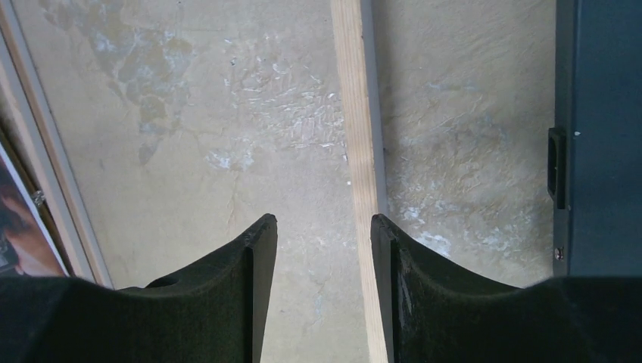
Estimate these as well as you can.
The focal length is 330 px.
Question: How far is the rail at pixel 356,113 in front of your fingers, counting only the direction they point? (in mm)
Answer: about 54 mm

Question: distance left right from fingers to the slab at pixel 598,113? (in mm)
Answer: right by 96 mm

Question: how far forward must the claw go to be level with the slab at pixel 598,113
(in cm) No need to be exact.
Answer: about 1 cm

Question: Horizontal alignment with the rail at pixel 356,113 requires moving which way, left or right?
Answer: right

